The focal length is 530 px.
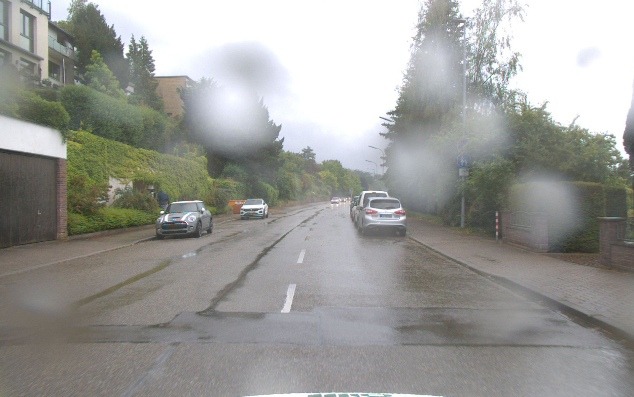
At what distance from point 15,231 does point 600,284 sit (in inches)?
612

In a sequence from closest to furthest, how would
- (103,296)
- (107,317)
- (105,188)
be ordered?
(107,317)
(103,296)
(105,188)

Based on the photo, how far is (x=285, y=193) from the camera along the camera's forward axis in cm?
7170

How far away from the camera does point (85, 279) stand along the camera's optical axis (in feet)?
33.5

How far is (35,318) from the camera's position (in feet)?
22.1

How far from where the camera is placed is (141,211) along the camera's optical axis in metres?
26.2

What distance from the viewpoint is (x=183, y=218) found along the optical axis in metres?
20.8

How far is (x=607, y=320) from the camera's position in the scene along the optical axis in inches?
259

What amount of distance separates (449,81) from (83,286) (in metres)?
28.9

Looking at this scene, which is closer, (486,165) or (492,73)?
(486,165)

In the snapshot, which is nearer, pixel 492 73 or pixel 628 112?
pixel 628 112

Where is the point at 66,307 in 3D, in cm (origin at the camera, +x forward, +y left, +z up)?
(749, 359, -150)

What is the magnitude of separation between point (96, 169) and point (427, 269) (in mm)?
19008

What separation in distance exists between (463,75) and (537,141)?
590 inches

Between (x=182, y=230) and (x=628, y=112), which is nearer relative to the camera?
(x=628, y=112)

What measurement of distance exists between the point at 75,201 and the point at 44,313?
1464cm

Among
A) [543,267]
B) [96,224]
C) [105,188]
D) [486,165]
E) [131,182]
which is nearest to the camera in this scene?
[543,267]

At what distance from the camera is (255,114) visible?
65.0 metres

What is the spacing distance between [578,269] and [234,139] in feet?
178

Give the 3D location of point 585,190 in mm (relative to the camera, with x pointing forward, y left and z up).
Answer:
(14579, -7199, 120)

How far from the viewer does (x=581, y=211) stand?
571 inches

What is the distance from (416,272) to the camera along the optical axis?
35.7ft

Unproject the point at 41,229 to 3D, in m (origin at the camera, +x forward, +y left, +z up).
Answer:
(17.50, 9.21, -1.06)
